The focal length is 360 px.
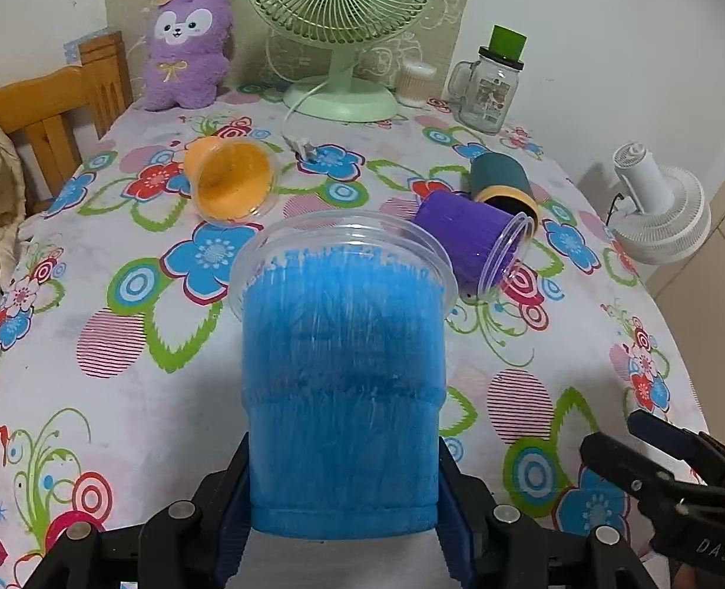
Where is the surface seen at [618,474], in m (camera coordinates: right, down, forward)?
(0.118, 0.075, 0.118)

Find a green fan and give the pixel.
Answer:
(341, 17)

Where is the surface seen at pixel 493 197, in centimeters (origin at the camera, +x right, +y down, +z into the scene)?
(12.3, -9.4, 31.9)

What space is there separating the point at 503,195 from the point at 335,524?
11.74 inches

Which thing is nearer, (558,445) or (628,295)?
(558,445)

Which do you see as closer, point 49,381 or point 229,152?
point 49,381

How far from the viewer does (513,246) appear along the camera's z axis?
0.287 meters

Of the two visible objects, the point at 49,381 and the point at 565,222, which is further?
the point at 565,222

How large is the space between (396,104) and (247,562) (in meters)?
0.583

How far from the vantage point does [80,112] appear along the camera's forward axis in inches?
17.89

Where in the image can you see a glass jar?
(488, 89)

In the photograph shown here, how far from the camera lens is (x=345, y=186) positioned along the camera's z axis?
34.9cm

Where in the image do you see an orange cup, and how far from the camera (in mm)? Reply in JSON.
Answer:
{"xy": [230, 179], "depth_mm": 311}

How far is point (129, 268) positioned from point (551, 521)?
0.358 meters

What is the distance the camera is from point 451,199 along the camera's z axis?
0.270m

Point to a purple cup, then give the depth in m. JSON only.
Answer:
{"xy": [474, 242], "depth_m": 0.244}

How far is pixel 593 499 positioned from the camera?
0.186 m

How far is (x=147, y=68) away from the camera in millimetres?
396

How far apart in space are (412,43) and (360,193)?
0.399 m

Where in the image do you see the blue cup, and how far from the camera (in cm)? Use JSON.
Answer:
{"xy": [343, 383], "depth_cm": 7.9}

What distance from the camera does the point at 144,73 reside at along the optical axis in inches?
15.91

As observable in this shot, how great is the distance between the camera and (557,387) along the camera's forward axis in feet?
0.789

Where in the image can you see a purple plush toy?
(188, 45)
